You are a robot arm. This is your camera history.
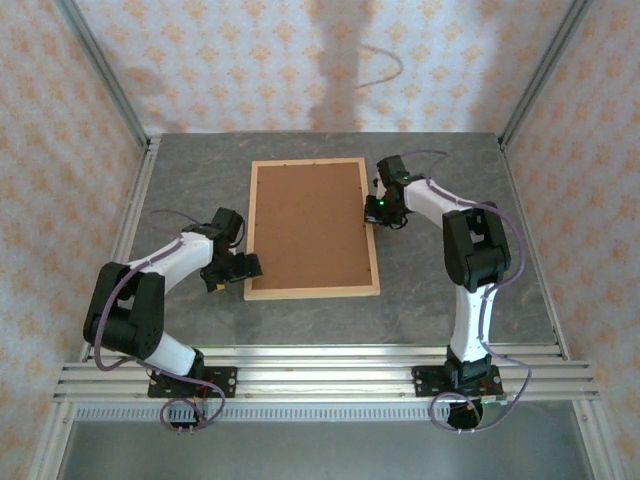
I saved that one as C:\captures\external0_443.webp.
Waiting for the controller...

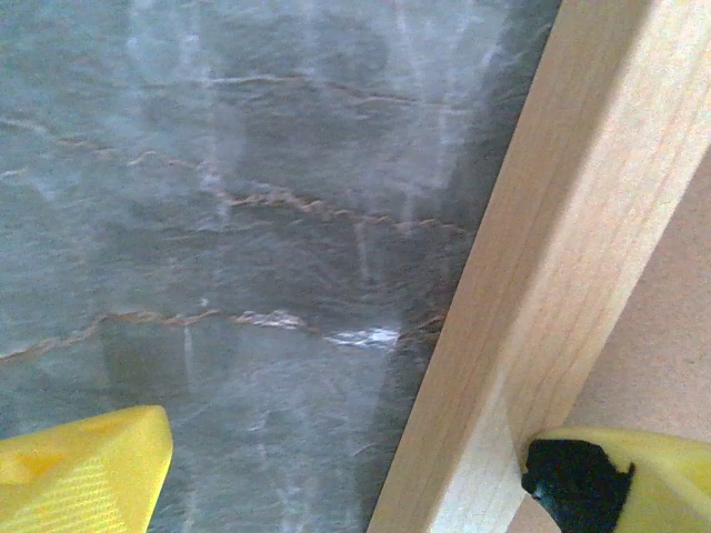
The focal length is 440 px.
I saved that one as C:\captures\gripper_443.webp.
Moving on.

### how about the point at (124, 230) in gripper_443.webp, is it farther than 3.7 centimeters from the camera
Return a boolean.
True

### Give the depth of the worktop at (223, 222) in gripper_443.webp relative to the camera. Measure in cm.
8.6 centimeters or so.

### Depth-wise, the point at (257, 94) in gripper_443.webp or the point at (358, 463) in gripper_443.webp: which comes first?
That's the point at (257, 94) in gripper_443.webp.

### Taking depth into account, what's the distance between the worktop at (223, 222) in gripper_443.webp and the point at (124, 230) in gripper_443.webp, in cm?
I'd say 1.9 centimeters.

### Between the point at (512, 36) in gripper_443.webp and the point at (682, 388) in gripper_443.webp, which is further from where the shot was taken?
the point at (682, 388) in gripper_443.webp

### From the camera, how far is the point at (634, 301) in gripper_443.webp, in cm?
The point at (634, 301) in gripper_443.webp sits about 10.0 centimeters away.

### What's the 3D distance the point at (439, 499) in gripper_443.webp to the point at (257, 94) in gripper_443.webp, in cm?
About 8.7 centimeters.

